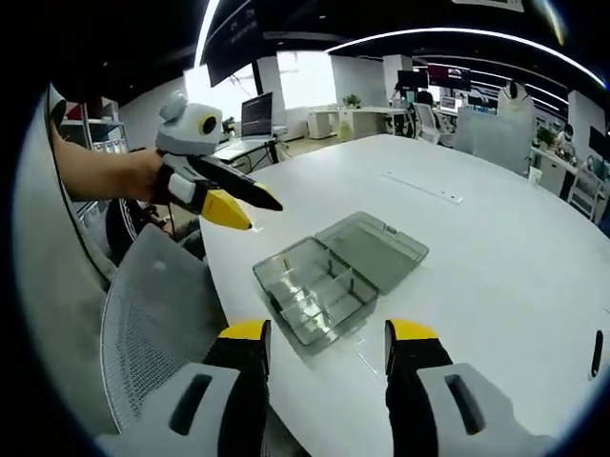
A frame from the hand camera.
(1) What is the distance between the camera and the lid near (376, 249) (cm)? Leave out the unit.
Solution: 32.9
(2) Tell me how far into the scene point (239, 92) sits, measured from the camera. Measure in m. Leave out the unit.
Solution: 3.065
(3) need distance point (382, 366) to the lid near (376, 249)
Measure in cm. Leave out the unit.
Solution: 18.9
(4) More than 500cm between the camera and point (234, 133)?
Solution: no
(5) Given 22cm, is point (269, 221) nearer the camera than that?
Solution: no
